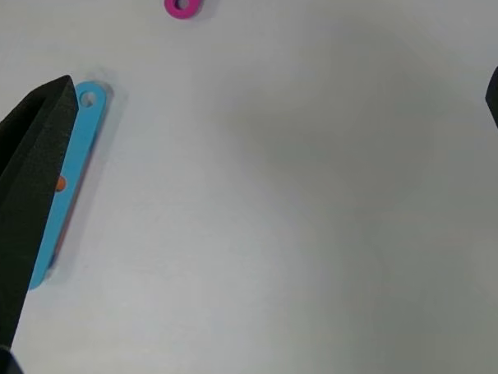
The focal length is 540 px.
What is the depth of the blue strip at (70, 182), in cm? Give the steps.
Real span ≈ 10.2 cm
Endpoints: (52, 261), (94, 82)
Span in pixels = √((94 − 52)² + (261 − 82)²) = 184 px
Depth = focal length × real span / span in pixels = 540 × 10.2 / 184 = 29.9 cm
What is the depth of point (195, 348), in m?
0.293
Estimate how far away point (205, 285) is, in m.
0.298
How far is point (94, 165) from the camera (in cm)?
31.0
